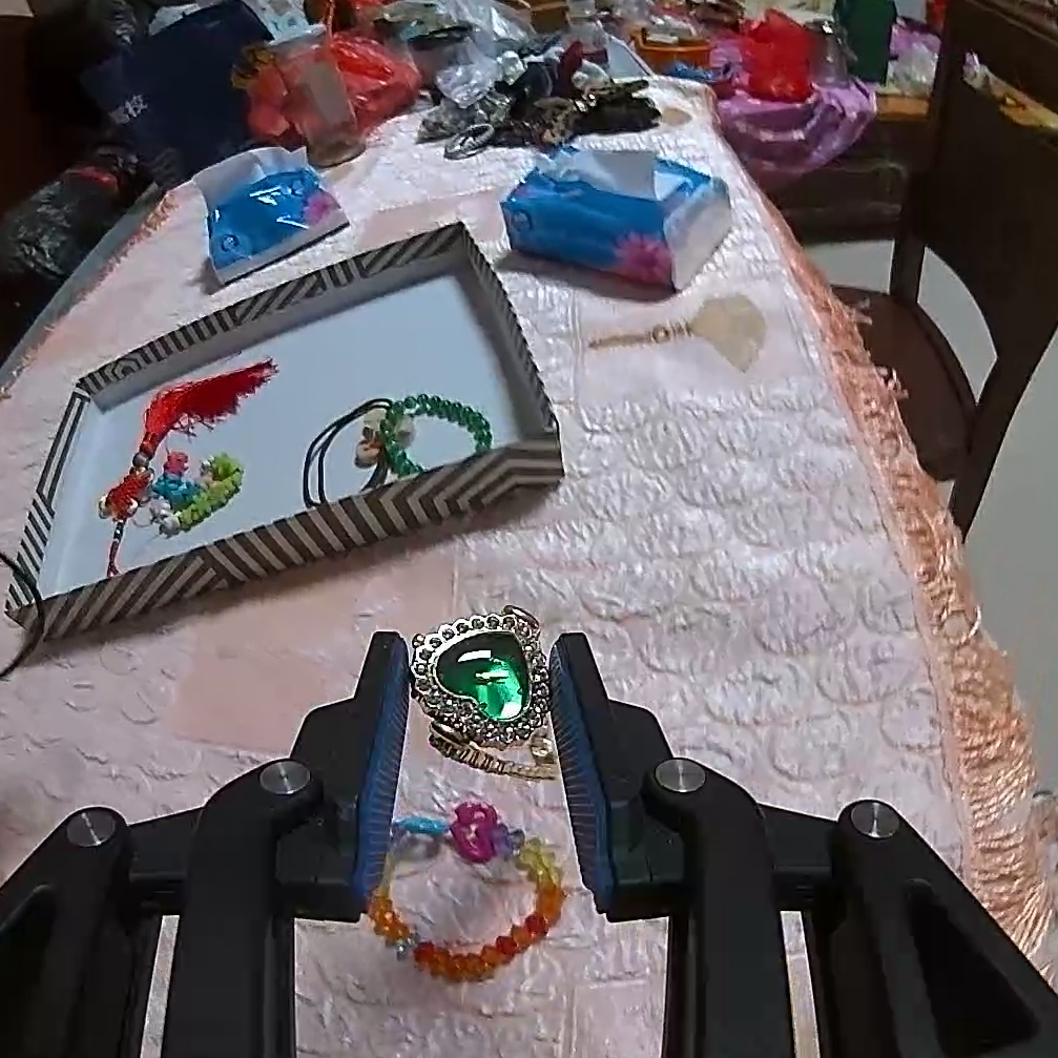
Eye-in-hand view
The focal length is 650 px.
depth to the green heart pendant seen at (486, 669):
126 millimetres
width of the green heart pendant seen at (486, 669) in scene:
18 millimetres
